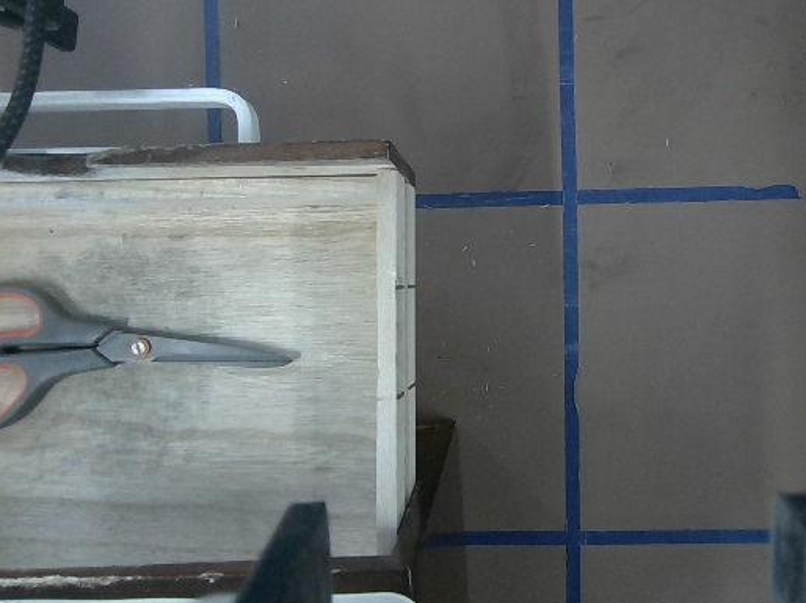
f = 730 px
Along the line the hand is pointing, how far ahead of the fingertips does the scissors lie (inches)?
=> 9 inches
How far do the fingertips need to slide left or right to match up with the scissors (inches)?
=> Left: 10 inches
